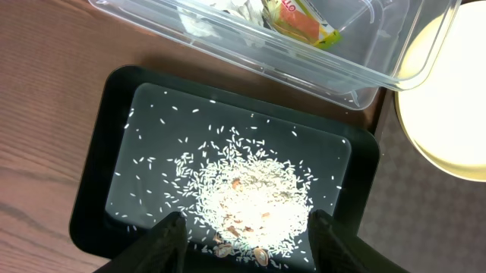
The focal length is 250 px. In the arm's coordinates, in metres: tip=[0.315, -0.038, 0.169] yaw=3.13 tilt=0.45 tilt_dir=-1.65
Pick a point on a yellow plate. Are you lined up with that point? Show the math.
Yellow plate: pixel (448, 98)
Where the gripper would land: (238, 166)
Gap right in the image ≈ 0.231 m
Gap up in the image ≈ 0.076 m
Image right, in the arm's axes = (cos(yaw), sin(yaw)) = (cos(3.13), sin(3.13)) = (-1.000, 0.012)
Image up, in the arm's axes = (-sin(yaw), cos(yaw)) = (-0.012, -1.000)
Move = gap right * image right + gap up * image up = 0.231 * (-1.000, 0.012) + 0.076 * (-0.012, -1.000) = (-0.232, -0.073) m
Target = tip + move = (0.315, -0.038) + (-0.232, -0.073) = (0.083, -0.111) m
Distance to move = sqrt((-0.232)^2 + (-0.073)^2) = 0.243 m
Lined up (within 0.02 m)? 0.243 >= 0.02, so no
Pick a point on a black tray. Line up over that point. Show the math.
Black tray: pixel (96, 189)
Where the gripper would land: (238, 166)
Gap right in the image ≈ -0.150 m
Gap up in the image ≈ -0.023 m
Image right, in the arm's axes = (cos(yaw), sin(yaw)) = (cos(3.13), sin(3.13)) = (-1.000, 0.012)
Image up, in the arm's axes = (-sin(yaw), cos(yaw)) = (-0.012, -1.000)
Move = gap right * image right + gap up * image up = -0.150 * (-1.000, 0.012) + (-0.023) * (-0.012, -1.000) = (0.150, 0.021) m
Target = tip + move = (0.315, -0.038) + (0.150, 0.021) = (0.465, -0.017) m
Distance to move = sqrt(0.150^2 + 0.021^2) = 0.151 m
Lined up already (within 0.02 m)? 0.151 >= 0.02, so no
